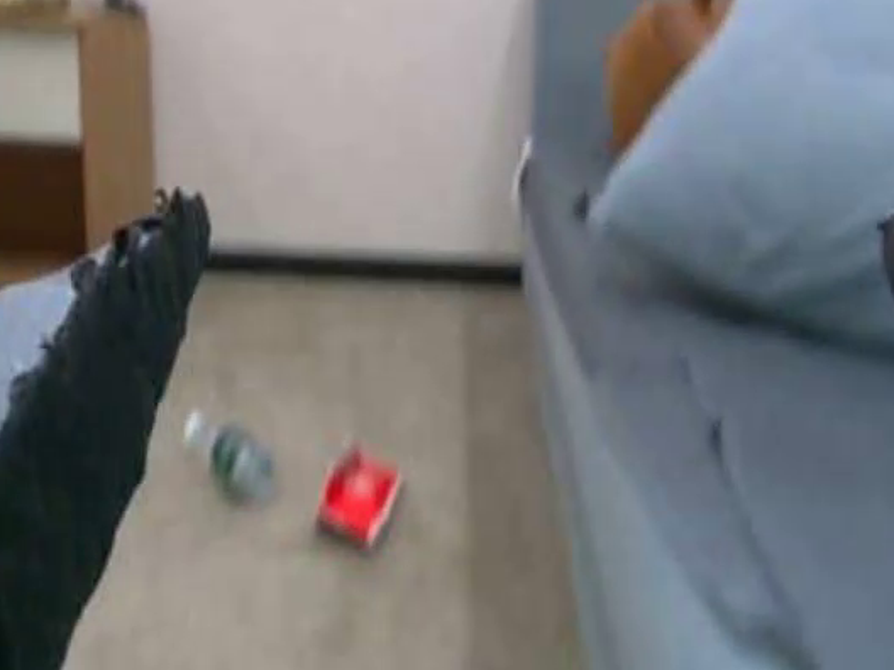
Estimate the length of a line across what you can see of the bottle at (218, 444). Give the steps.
Physical size: about 16.7 cm
Edge pixels: (189, 416), (270, 496)
Size in the image = sqrt((270 - 189)^2 + (496 - 416)^2) = 114 px
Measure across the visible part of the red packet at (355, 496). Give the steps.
Physical size: about 9.1 cm
Edge pixels: (326, 483), (392, 513)
Size in the image = sqrt((392 - 326)^2 + (513 - 483)^2) = 72 px
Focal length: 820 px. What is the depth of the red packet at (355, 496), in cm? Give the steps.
Depth = focal length * physical size / size in the image = 820 * 9.1 / 72 = 103.6 cm
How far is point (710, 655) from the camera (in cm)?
39.9
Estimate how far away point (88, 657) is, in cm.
84.4
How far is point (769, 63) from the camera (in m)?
0.78
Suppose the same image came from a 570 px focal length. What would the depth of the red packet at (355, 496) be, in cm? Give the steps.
Depth = focal length * physical size / size in the image = 570 * 9.1 / 72 = 72.0 cm
